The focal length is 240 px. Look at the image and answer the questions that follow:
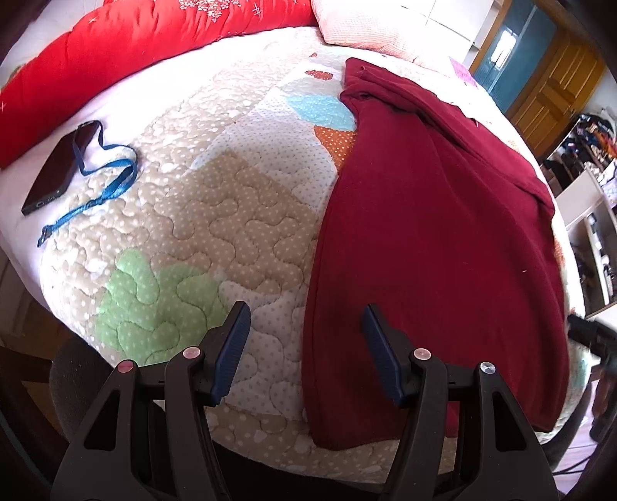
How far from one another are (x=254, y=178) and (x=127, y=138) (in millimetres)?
154

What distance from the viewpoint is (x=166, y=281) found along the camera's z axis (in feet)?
0.386

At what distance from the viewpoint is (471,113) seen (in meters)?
0.366

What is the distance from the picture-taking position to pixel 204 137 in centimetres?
18.0

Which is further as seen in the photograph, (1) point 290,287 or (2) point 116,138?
(2) point 116,138

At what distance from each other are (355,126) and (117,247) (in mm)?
248

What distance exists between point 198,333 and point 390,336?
9.5 cm

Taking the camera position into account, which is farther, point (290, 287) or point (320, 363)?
point (290, 287)

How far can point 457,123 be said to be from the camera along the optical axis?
0.251 metres

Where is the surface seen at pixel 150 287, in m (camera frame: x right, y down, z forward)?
(-0.087, 0.019, 0.113)

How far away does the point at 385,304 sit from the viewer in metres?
0.134

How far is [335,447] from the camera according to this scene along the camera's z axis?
0.310ft

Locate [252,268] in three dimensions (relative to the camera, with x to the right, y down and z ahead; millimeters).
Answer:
(-32, 9, 141)

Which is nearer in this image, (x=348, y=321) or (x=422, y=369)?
(x=422, y=369)

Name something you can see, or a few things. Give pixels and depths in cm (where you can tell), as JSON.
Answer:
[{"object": "blue lanyard", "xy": [115, 189], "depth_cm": 12.5}, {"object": "black phone", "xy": [58, 165]}, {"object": "fleece garment", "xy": [432, 238], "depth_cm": 16.0}, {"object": "cream quilted bedspread", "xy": [216, 216], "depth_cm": 14.9}, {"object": "bright red padded quilt", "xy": [127, 42]}]

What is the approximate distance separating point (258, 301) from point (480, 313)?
0.158m

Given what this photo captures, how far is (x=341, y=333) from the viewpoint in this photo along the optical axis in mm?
124

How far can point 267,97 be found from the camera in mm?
232
